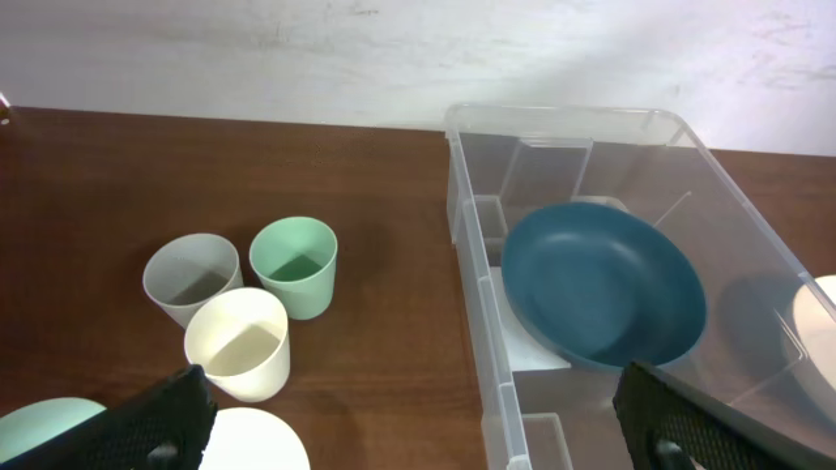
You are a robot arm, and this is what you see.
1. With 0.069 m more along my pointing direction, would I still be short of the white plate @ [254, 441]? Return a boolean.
True
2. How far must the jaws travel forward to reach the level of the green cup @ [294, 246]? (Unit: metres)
0.304 m
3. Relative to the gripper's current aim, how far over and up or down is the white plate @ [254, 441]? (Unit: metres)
Left: 0.127 m, then down: 0.215 m
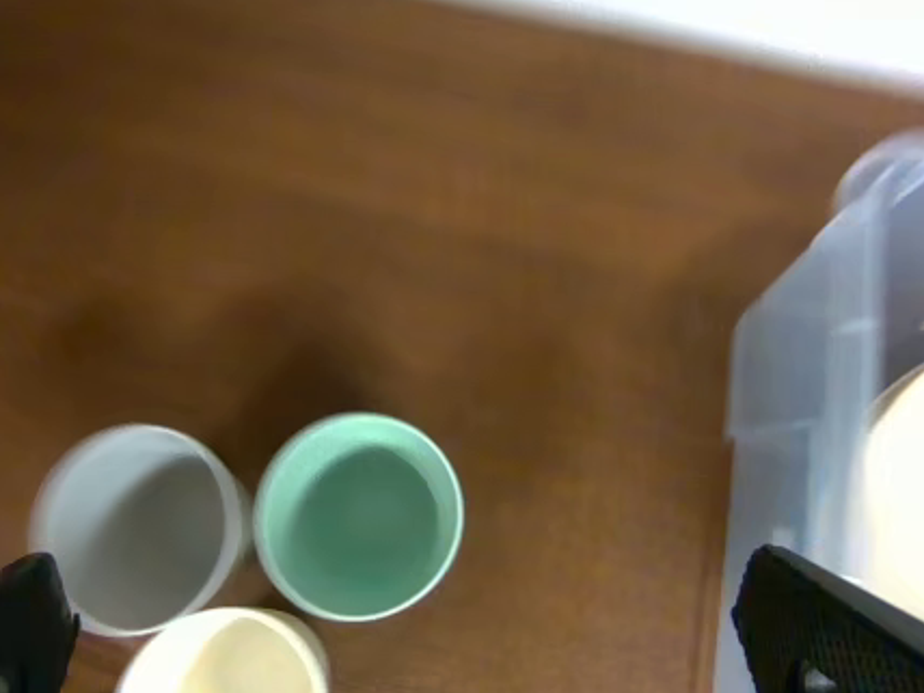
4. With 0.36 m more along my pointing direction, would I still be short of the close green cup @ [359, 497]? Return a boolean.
False
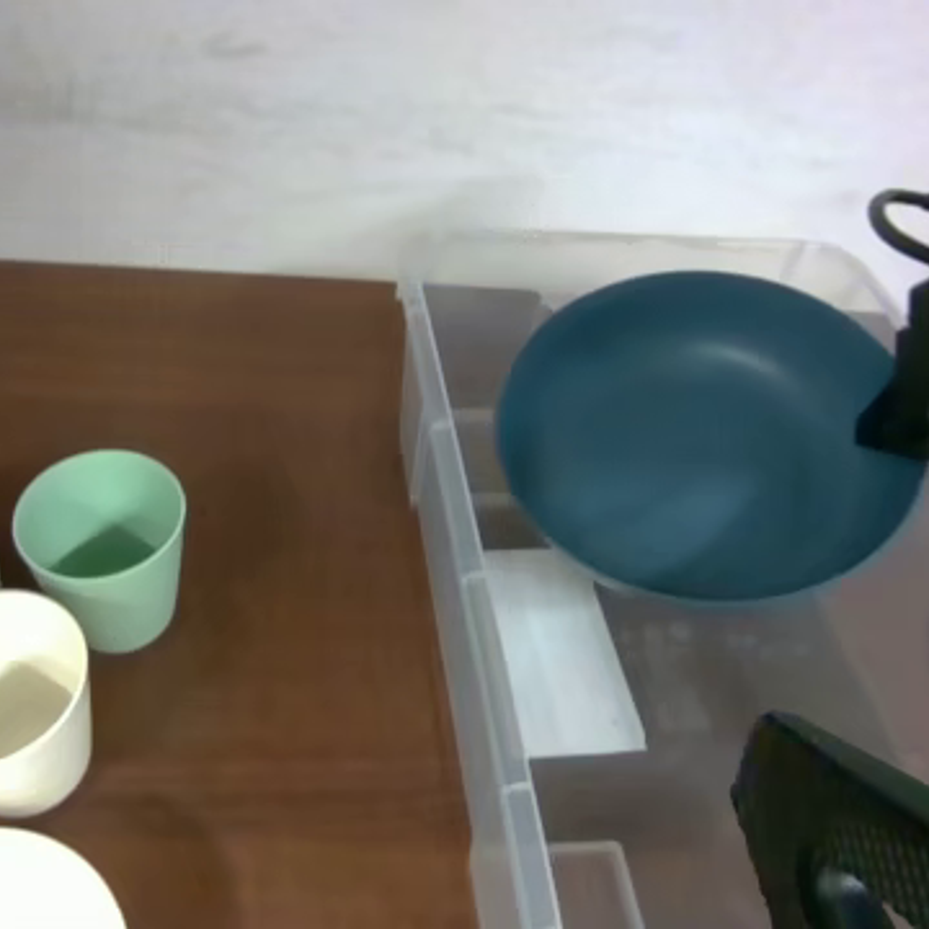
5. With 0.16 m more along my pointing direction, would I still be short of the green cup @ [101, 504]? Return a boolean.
True
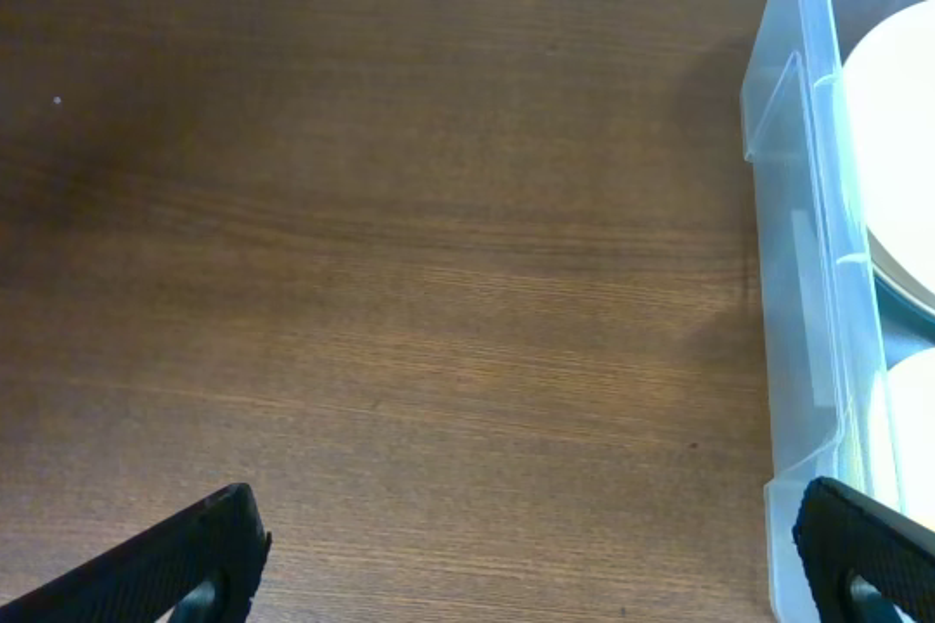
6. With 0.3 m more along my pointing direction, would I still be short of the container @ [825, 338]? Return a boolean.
False
